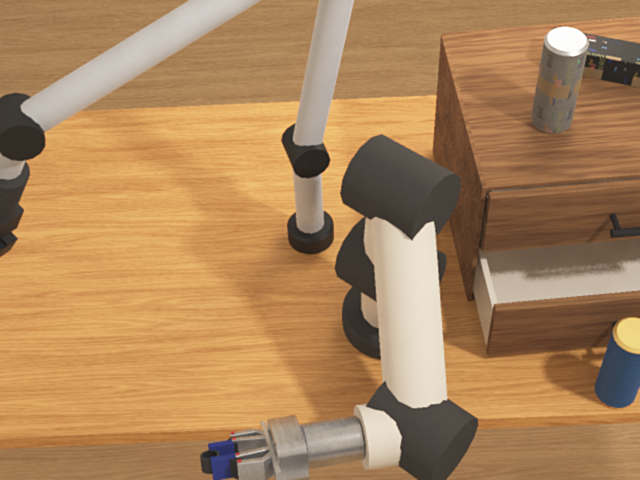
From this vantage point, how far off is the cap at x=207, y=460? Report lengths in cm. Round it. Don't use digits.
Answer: One hundred twelve centimetres
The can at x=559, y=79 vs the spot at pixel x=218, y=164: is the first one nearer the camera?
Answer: Yep
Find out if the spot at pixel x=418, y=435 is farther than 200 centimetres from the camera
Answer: Nope
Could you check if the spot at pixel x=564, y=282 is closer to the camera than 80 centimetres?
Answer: Nope
